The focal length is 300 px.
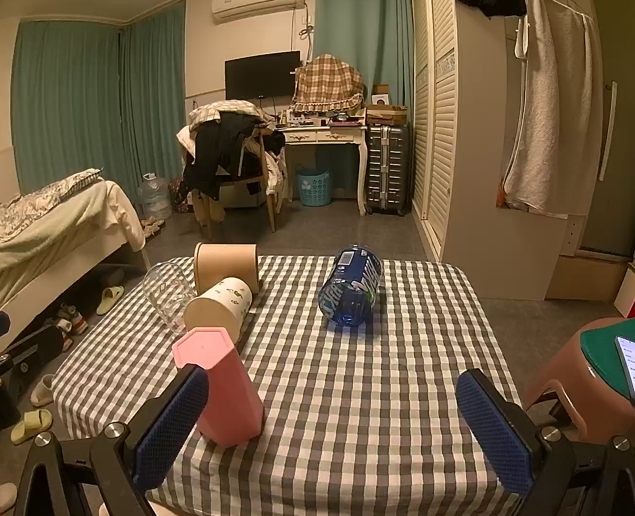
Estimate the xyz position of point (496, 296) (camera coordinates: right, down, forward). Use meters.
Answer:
(0.851, 0.173, 1.233)

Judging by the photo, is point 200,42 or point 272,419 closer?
point 272,419

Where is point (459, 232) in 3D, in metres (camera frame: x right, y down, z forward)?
(0.588, -0.116, 1.139)

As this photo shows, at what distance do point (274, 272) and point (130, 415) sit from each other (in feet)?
1.056

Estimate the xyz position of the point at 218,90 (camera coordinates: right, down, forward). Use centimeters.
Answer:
(-99.9, -168.6, 253.3)

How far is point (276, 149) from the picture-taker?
1937mm

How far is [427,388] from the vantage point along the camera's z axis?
263mm

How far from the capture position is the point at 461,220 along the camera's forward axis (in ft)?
3.656

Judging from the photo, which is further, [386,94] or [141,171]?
[141,171]

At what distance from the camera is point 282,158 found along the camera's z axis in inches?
82.83

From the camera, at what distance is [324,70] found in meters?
2.210

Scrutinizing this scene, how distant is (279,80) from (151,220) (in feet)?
5.415

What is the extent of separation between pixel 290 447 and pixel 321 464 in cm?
3.1

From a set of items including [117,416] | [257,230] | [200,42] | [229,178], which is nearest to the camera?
[117,416]

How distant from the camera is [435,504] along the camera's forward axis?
0.165 meters

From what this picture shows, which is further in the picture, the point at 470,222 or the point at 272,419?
the point at 470,222

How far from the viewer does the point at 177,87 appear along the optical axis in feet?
8.638

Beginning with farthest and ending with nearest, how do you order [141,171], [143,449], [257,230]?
[141,171] → [257,230] → [143,449]

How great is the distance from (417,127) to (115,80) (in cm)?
343.1

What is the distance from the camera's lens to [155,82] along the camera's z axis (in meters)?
2.646

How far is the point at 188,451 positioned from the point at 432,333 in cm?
30.2

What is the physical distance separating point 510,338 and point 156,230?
2.538 meters

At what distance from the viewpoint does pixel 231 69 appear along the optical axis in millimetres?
2347
